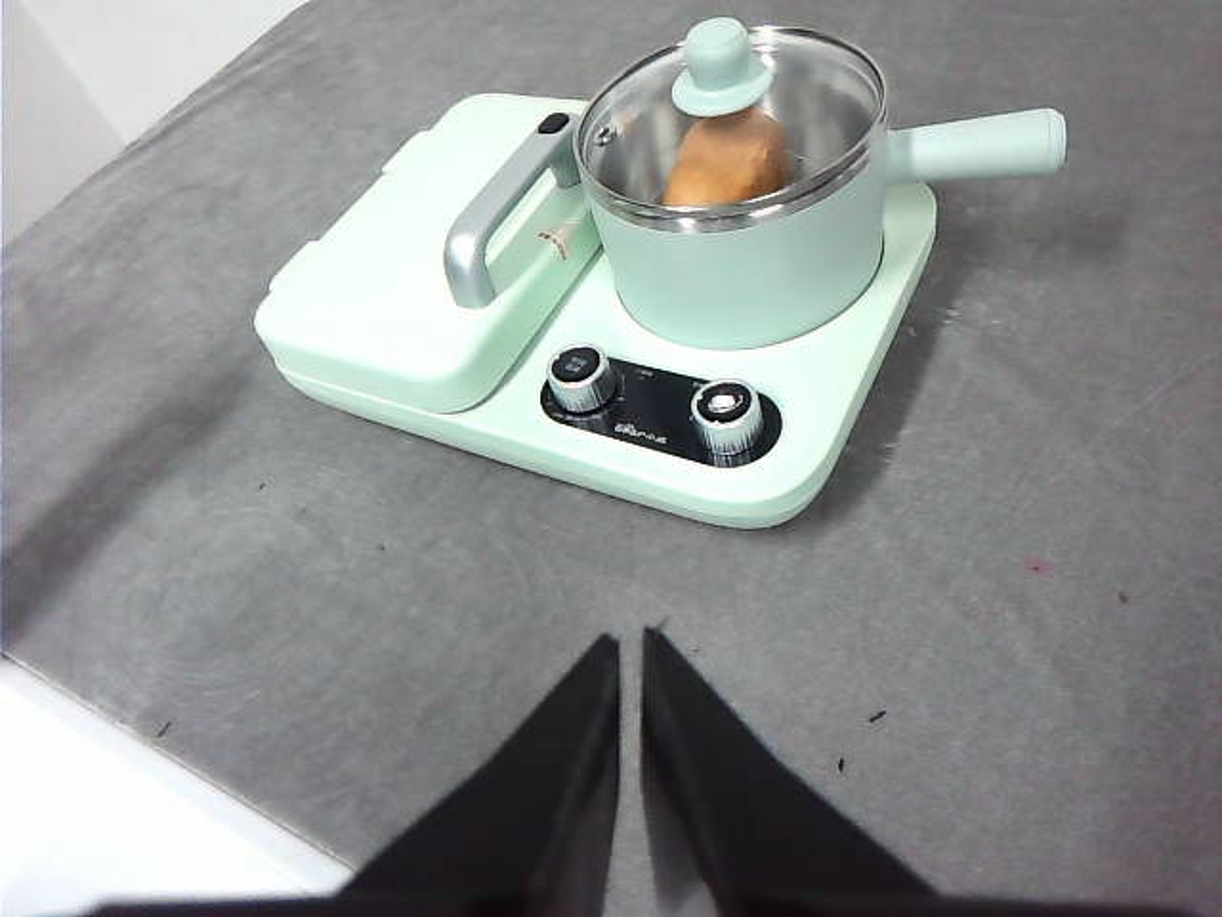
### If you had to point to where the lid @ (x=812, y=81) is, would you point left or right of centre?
Right.

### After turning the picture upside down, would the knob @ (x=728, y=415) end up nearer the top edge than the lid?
Yes.

